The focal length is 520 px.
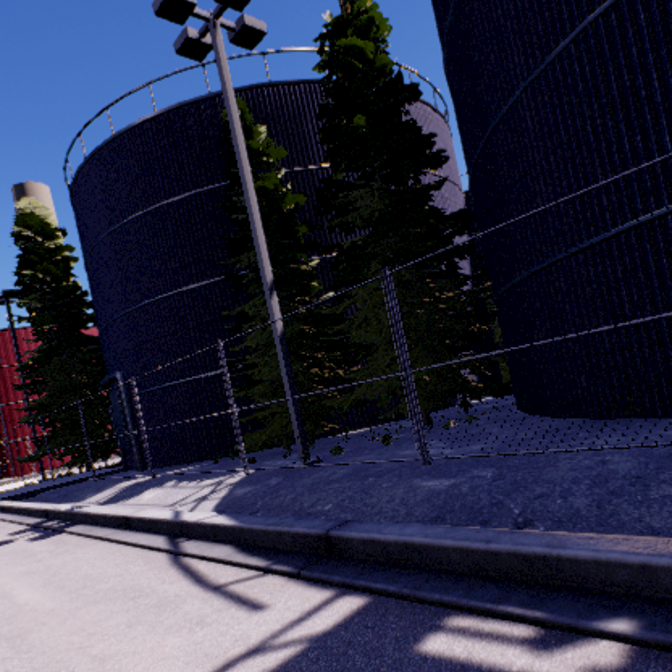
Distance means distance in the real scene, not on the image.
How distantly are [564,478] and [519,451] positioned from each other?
1.94 m

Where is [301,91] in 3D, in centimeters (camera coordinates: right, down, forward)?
(-118, -831, 1894)

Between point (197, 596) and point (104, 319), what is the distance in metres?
19.3

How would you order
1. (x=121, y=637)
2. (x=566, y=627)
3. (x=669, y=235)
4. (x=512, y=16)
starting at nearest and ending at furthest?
(x=566, y=627), (x=121, y=637), (x=669, y=235), (x=512, y=16)

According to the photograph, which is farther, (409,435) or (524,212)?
(409,435)

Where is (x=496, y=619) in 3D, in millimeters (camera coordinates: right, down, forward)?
(959, 1696, 2893)

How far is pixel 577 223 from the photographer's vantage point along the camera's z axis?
884 centimetres

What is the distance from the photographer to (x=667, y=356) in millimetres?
7510

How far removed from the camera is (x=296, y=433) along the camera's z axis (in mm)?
11057

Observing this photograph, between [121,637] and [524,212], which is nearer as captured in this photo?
[121,637]

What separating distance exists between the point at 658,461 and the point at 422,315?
26.0 ft

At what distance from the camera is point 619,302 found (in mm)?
8198

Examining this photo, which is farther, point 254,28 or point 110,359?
point 110,359

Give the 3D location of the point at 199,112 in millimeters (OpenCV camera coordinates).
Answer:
(-4646, -7506, 18731)

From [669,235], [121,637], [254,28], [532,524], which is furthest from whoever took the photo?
[254,28]

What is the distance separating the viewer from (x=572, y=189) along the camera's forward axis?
8.86 meters

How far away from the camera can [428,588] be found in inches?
133

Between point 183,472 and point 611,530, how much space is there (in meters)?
13.4

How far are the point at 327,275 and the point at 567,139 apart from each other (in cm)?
1024

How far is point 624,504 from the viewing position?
4572mm

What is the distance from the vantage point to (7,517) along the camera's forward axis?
44.3ft

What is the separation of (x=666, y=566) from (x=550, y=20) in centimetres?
906

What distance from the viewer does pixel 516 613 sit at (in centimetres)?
282
